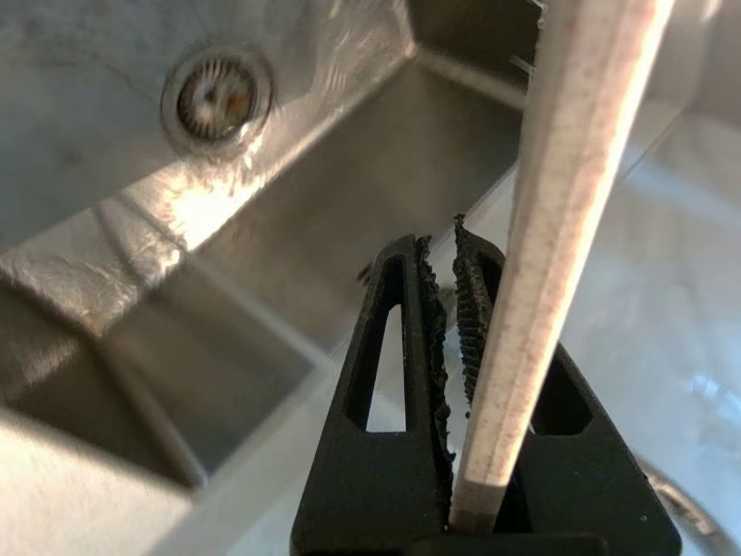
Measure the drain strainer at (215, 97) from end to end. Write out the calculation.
Actual span ~ 10.3 cm
Edges: (213, 153), (218, 43)
Span in pixels = sqrt((218 - 213)**2 + (153 - 43)**2) = 110 px
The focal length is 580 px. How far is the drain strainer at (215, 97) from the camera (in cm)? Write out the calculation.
Depth = focal length * actual span / span in pixels = 580 * 10.3 / 110 = 54.3 cm
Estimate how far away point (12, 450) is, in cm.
31.0
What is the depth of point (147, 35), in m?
0.472
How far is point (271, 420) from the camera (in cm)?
51.2
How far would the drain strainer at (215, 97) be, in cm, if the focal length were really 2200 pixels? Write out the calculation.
Depth = focal length * actual span / span in pixels = 2200 * 10.3 / 110 = 206.0 cm
